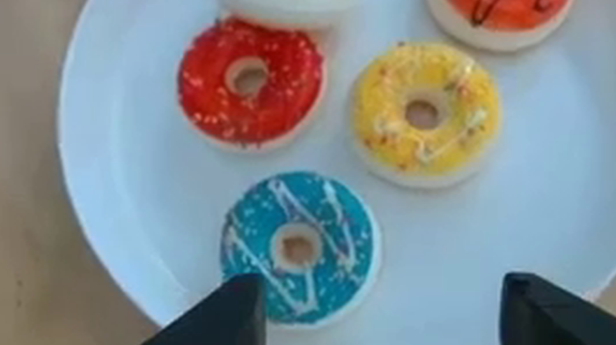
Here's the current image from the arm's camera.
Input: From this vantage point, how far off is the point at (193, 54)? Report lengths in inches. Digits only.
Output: 10
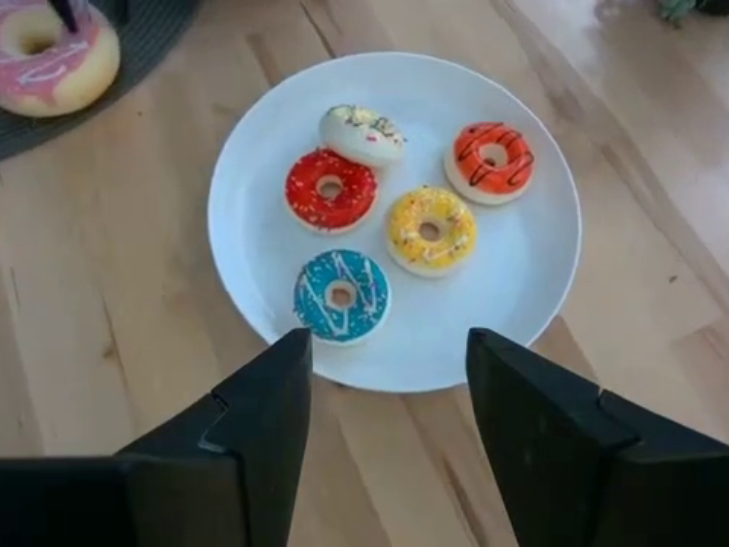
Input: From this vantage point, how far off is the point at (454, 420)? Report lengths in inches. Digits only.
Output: 10
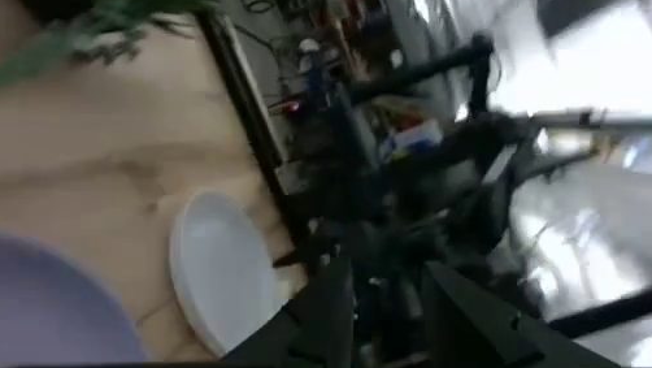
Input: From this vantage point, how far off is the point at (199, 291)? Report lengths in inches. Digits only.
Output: 15
